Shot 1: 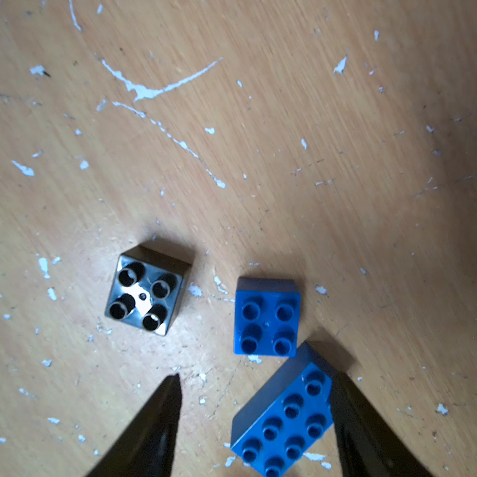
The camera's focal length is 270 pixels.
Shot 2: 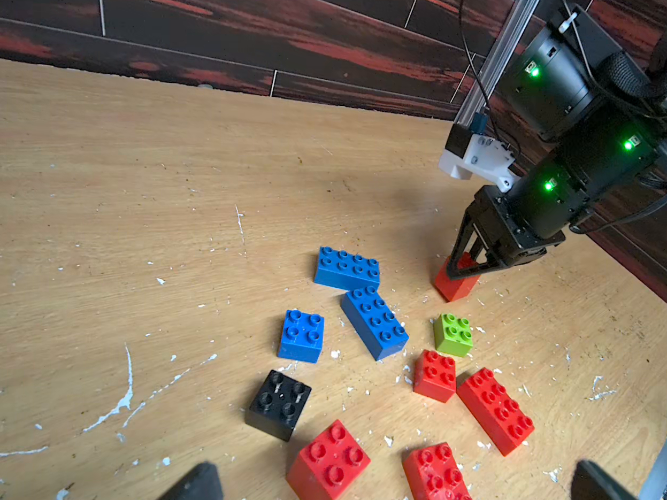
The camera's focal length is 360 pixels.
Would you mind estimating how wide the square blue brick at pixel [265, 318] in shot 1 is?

3.1 cm.

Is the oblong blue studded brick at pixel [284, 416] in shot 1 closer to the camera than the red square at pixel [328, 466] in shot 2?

Yep.

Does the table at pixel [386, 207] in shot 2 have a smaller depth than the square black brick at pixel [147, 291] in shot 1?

Nope.

